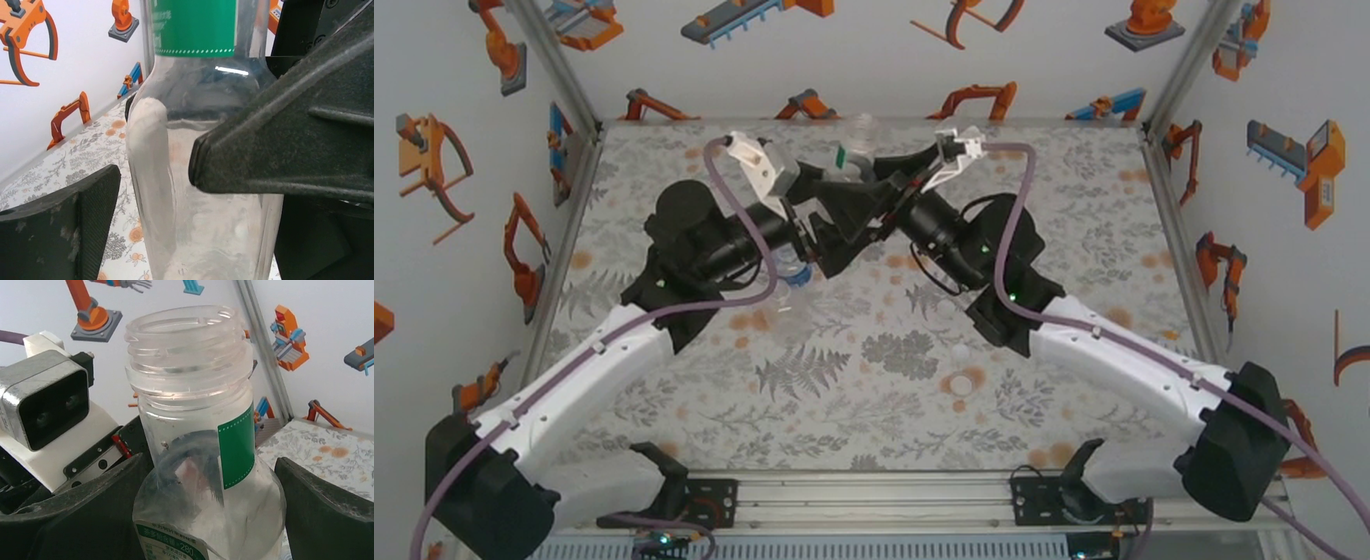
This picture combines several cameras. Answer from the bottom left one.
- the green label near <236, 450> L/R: Right.
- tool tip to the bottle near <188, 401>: 0.065 m.
